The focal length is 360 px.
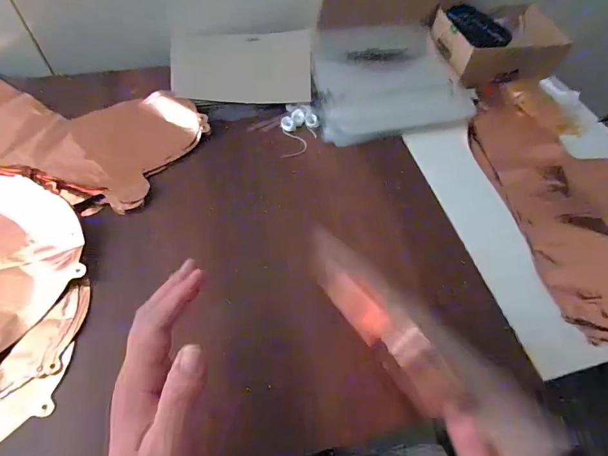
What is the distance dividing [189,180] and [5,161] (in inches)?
8.81

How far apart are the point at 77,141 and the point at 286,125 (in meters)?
0.279

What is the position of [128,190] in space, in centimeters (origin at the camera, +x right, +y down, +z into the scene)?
(-20.9, -4.5, 43.3)

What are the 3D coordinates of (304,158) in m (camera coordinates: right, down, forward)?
(0.000, -0.096, 0.501)

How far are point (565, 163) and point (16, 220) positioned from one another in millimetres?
736

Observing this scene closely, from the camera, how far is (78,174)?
44.2 cm

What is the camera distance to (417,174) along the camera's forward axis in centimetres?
49.4

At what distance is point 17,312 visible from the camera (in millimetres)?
349

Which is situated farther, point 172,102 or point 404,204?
point 172,102

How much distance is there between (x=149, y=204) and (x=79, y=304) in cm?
13.4

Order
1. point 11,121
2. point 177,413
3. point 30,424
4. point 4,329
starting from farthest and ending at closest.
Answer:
point 11,121 → point 4,329 → point 30,424 → point 177,413

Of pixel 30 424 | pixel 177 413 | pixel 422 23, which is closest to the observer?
pixel 177 413

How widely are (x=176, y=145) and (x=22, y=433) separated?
34.0 cm

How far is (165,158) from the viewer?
472 millimetres

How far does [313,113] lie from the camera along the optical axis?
0.522m

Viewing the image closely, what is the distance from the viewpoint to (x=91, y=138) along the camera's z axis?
0.486m

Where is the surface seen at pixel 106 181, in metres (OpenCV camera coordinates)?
(-0.240, -0.056, 0.441)

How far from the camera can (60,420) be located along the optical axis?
0.319 metres

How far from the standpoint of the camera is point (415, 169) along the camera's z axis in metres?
0.497

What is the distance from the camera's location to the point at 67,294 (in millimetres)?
365

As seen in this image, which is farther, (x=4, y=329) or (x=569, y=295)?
(x=569, y=295)

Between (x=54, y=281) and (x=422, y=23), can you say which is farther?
(x=422, y=23)

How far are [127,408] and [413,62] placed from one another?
598mm
